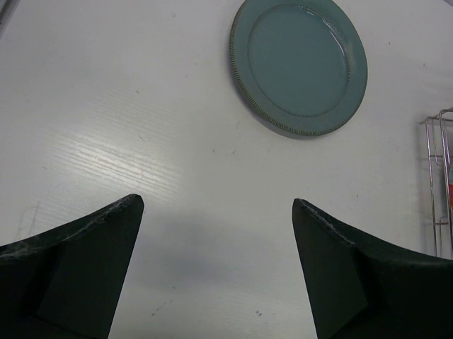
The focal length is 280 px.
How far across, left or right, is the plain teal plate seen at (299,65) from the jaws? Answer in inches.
Right by 4.1 in.
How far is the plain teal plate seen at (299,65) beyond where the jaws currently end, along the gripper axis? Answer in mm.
279 mm.
